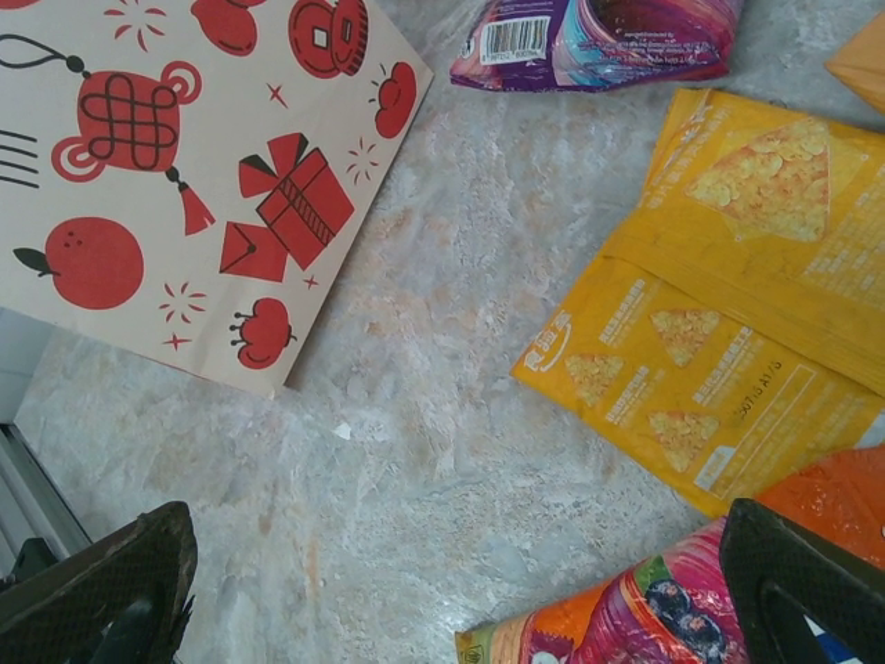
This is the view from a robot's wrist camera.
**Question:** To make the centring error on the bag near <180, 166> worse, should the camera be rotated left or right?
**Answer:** Right

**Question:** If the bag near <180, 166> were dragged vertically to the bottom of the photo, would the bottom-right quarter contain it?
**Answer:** No

